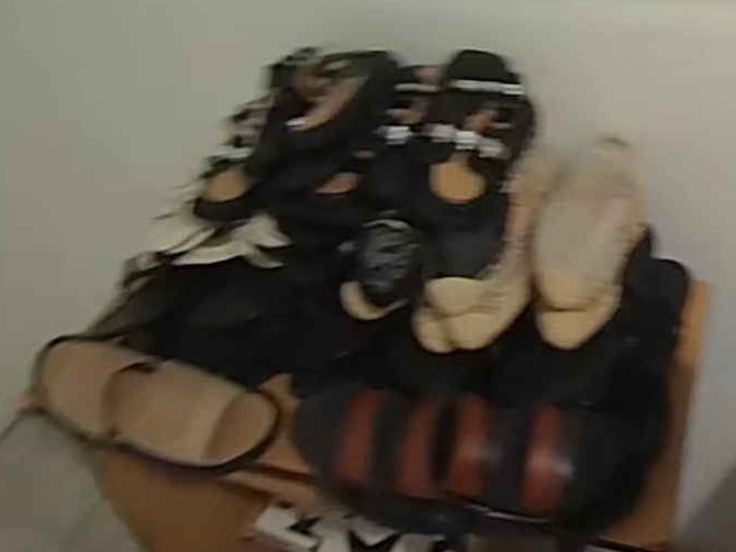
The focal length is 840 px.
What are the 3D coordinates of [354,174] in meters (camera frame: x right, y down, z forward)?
(-0.012, -0.109, 0.895)

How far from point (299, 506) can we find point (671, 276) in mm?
722

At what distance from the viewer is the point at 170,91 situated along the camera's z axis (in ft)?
3.58

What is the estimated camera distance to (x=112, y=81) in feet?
3.34

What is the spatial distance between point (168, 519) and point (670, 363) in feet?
2.48

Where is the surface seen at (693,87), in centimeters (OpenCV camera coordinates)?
(55.2, -32.0, 134.2)

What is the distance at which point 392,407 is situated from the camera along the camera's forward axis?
842 millimetres

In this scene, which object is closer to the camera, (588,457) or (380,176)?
(588,457)

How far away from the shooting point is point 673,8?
4.193 feet

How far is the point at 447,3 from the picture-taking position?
1280 millimetres

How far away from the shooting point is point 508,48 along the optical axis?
52.80 inches

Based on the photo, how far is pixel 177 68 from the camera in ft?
3.55

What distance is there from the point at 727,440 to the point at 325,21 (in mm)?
883

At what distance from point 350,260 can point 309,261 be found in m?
0.07

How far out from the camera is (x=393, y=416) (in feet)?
2.74

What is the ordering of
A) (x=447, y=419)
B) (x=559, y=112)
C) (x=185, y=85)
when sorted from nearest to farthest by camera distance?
(x=447, y=419) < (x=185, y=85) < (x=559, y=112)

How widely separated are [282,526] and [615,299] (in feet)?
2.54

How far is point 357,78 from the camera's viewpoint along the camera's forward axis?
0.90 m

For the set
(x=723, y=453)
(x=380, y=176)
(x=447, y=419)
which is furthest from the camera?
(x=723, y=453)

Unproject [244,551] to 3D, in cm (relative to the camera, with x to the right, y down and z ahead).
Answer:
(-18.5, 42.9, 139.8)

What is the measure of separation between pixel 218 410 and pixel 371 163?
32.0cm

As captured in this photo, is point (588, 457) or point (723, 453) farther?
point (723, 453)

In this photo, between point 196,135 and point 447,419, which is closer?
point 447,419
